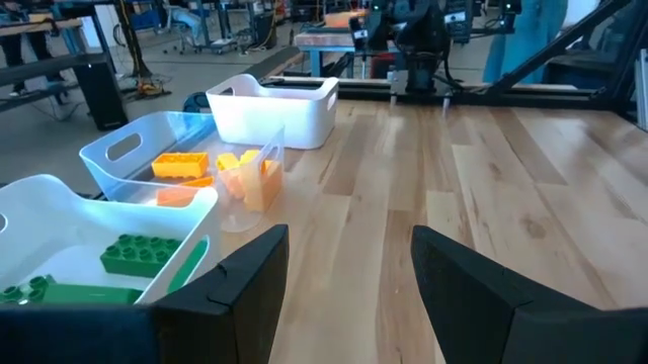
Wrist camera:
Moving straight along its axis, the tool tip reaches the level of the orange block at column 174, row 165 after 0.32 m.
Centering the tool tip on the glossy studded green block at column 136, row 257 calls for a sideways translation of 0.18 m left.
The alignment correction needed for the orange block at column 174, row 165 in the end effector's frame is 0.21 m left and 0.07 m down.
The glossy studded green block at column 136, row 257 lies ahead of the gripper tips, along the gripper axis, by 0.15 m.
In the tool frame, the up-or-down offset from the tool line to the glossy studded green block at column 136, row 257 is 0.10 m down.
